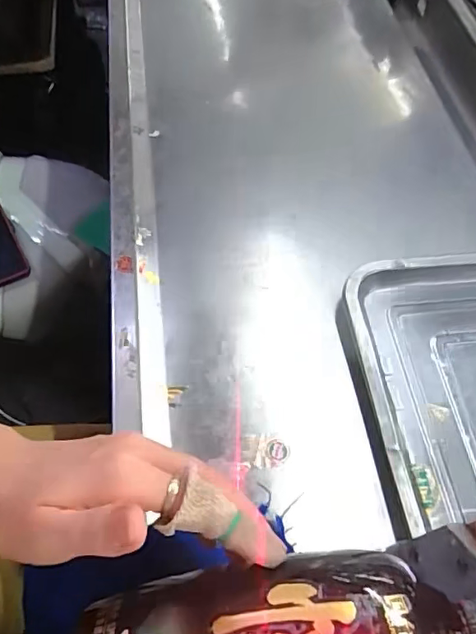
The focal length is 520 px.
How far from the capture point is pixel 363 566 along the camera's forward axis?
25.6 centimetres

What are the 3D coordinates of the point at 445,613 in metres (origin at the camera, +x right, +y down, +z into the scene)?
(0.100, 0.145, 0.252)

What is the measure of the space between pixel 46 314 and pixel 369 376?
0.51 m

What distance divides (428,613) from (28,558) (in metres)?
0.19

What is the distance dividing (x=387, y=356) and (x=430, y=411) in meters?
0.06

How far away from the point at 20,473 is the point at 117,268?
0.26 metres

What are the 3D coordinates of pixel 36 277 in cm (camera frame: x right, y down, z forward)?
(-31.0, -5.9, 78.2)

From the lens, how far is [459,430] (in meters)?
0.43

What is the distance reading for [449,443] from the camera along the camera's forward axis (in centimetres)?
42.1

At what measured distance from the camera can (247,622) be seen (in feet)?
0.75

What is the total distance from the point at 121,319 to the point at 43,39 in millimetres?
974

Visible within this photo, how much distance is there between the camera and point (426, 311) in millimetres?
485

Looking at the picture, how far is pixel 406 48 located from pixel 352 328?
69.7 centimetres

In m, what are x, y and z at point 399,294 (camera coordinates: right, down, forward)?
(0.148, -0.019, 0.487)

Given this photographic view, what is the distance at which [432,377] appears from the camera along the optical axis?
0.45 metres

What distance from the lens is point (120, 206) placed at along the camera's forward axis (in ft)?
1.74

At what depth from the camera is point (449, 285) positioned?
49.3 centimetres

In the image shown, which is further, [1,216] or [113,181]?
[1,216]

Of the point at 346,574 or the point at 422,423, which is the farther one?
the point at 422,423

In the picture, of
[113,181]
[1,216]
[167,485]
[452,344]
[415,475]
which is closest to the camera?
[167,485]

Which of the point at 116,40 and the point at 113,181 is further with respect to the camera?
the point at 116,40

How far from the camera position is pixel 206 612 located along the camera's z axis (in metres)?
0.24

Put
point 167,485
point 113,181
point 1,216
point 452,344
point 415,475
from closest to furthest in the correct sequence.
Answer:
point 167,485
point 415,475
point 452,344
point 113,181
point 1,216
